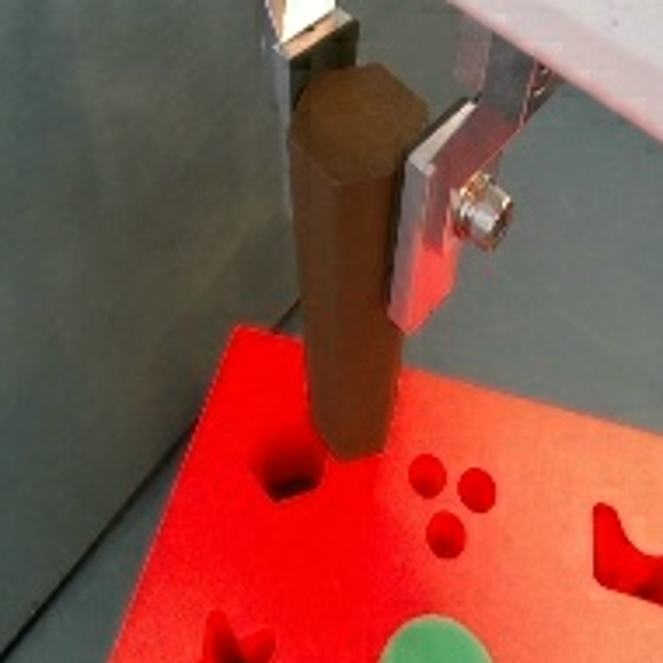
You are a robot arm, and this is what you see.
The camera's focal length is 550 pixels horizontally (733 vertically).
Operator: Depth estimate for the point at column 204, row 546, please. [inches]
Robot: Looks like 8.1 inches.
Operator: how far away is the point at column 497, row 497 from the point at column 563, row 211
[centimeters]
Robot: approx 21.2 centimeters
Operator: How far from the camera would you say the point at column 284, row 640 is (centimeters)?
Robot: It's 18.9 centimeters away.
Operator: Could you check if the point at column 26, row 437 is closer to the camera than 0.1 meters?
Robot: no
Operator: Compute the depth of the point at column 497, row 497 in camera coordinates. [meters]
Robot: 0.214 meters.
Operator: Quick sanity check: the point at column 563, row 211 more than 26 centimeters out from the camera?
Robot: yes
